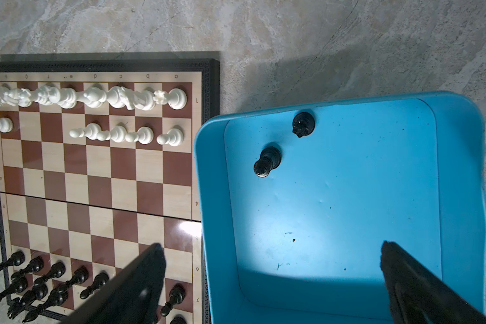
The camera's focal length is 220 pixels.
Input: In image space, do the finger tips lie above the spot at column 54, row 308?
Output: yes
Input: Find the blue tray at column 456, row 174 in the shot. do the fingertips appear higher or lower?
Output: lower
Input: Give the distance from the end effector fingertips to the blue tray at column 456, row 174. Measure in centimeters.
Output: 14.2 cm
